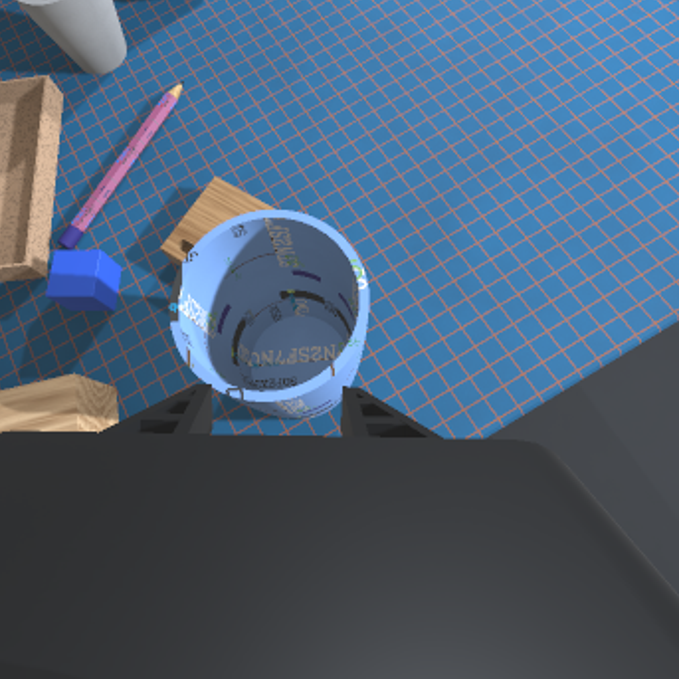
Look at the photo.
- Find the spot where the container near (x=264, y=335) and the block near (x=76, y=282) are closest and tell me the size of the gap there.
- 9 cm
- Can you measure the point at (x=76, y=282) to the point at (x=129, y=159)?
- 10 cm
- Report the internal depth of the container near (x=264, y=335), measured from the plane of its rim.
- 12 cm
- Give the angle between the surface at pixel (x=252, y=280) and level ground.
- 88 degrees
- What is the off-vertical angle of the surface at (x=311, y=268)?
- 2 degrees
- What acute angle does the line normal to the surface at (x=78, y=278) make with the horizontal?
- 90 degrees
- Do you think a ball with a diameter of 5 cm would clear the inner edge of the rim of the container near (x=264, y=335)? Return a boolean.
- True
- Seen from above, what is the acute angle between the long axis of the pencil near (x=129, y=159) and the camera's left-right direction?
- 62 degrees
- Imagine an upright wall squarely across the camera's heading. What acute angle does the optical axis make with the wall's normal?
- 76 degrees
